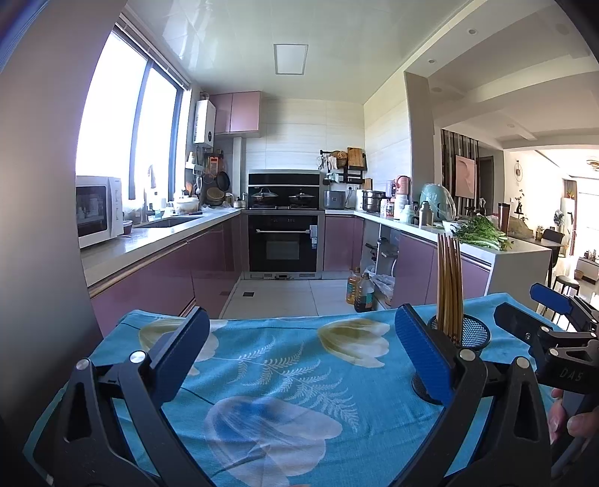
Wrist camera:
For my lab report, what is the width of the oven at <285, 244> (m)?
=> Looks like 0.829 m.
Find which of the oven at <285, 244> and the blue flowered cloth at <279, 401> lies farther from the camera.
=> The oven is further.
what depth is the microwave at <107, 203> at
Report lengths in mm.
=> Maybe 616 mm.
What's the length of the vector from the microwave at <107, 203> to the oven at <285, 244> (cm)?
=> It comes to 196.3 cm.
